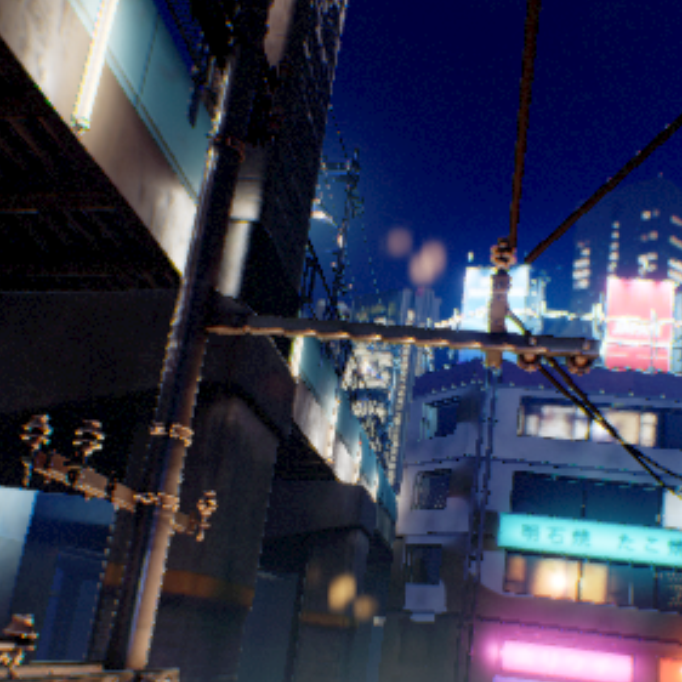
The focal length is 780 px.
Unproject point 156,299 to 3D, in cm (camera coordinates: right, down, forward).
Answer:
(-278, -52, 1225)

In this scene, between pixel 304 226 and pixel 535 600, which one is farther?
pixel 535 600

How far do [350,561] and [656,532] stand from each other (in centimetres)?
1157

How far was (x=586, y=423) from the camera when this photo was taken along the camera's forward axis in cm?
2978

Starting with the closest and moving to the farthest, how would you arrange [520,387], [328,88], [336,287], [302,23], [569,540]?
[302,23], [328,88], [336,287], [569,540], [520,387]

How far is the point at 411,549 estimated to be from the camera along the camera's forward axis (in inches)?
1205

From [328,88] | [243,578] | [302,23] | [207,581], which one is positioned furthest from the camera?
[328,88]

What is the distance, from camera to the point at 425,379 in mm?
33160

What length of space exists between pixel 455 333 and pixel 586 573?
2631 centimetres

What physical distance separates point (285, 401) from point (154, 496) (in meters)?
10.5

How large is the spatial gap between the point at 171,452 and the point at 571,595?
26.5 m

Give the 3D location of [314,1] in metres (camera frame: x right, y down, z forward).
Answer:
(-0.44, -6.16, 15.66)

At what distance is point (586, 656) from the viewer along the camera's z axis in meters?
25.9

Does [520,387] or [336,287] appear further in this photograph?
[520,387]

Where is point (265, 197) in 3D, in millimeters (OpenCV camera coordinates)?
(-1215, -2261, 13582)

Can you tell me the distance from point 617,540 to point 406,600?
8.40 metres

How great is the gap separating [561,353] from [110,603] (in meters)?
9.23

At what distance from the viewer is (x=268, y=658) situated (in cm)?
5369

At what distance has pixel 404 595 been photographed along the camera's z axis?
29.6 meters

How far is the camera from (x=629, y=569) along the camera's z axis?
27.4m

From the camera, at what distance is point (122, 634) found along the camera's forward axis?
12.7ft

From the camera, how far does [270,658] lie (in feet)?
176
